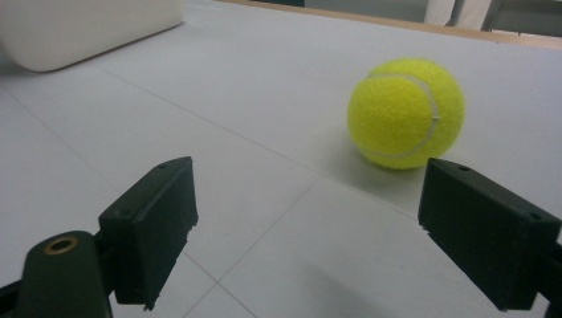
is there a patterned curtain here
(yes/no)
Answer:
No.
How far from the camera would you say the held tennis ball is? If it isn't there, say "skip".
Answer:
skip
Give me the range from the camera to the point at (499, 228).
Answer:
Somewhere near 2.8 inches.
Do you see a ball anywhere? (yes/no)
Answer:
Yes.
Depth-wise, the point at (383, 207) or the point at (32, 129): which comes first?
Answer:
The point at (383, 207), I think.
